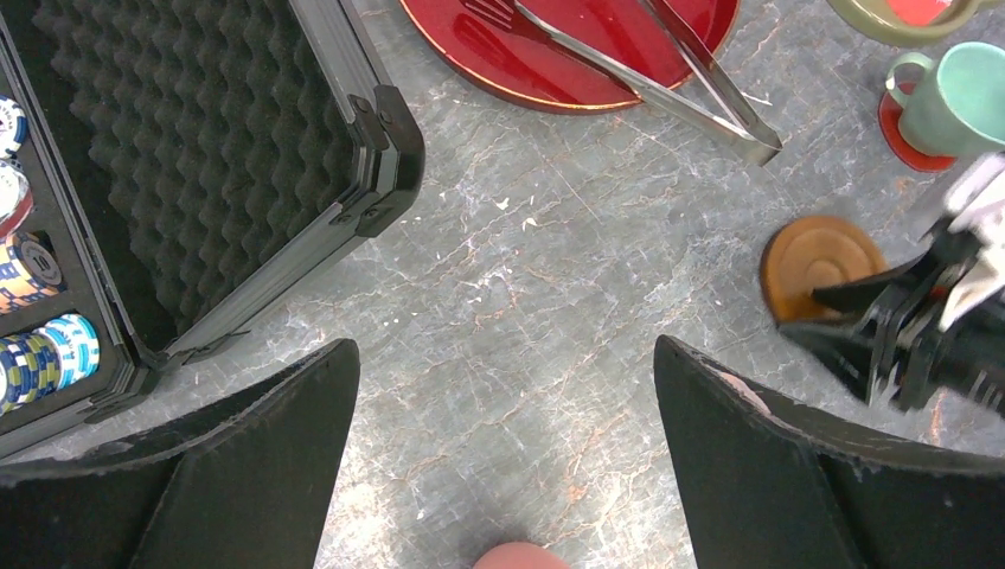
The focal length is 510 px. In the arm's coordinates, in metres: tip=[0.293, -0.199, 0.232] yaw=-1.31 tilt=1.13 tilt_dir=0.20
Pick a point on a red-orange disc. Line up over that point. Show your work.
Red-orange disc: at (529, 74)
Spot straight below the gripper: (468, 387)
Offset right in the image ≈ 0.044 m
Offset up in the image ≈ 0.243 m
Image right, in the arm's axes = (cos(yaw), sin(yaw)) = (cos(-1.31), sin(-1.31)) = (0.258, -0.966)
Image up, in the arm's axes = (-sin(yaw), cos(yaw)) = (0.966, 0.258)
Move = offset right × image right + offset up × image up = 0.044 × (0.258, -0.966) + 0.243 × (0.966, 0.258) = (0.246, 0.020) m
Target = tip + move = (0.293, -0.199) + (0.246, 0.020) = (0.539, -0.179) m
Distance to move = √(0.246² + 0.020²) = 0.247 m
Lined up before moving (within 0.02 m)? 0.247 ≥ 0.02, so no
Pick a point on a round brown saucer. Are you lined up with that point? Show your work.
Round brown saucer: at (821, 254)
Spot straight below the gripper: (468, 387)
Offset right in the image ≈ 0.279 m
Offset up in the image ≈ 0.102 m
Image right, in the arm's axes = (cos(yaw), sin(yaw)) = (cos(-1.31), sin(-1.31)) = (0.258, -0.966)
Image up, in the arm's axes = (-sin(yaw), cos(yaw)) = (0.966, 0.258)
Move = offset right × image right + offset up × image up = 0.279 × (0.258, -0.966) + 0.102 × (0.966, 0.258) = (0.171, -0.243) m
Target = tip + move = (0.293, -0.199) + (0.171, -0.243) = (0.464, -0.442) m
Distance to move = √(0.171² + (-0.243)²) = 0.297 m
Lined up (within 0.02 m)? 0.297 ≥ 0.02, so no
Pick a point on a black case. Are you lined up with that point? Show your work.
Black case: at (221, 154)
Spot straight below the gripper: (468, 387)
Offset right in the image ≈ -0.135 m
Offset up in the image ≈ 0.114 m
Image right, in the arm's axes = (cos(yaw), sin(yaw)) = (cos(-1.31), sin(-1.31)) = (0.258, -0.966)
Image up, in the arm's axes = (-sin(yaw), cos(yaw)) = (0.966, 0.258)
Move = offset right × image right + offset up × image up = -0.135 × (0.258, -0.966) + 0.114 × (0.966, 0.258) = (0.075, 0.160) m
Target = tip + move = (0.293, -0.199) + (0.075, 0.160) = (0.368, -0.039) m
Distance to move = √(0.075² + 0.160²) = 0.177 m
Lined up (within 0.02 m)? 0.177 ≥ 0.02, so no
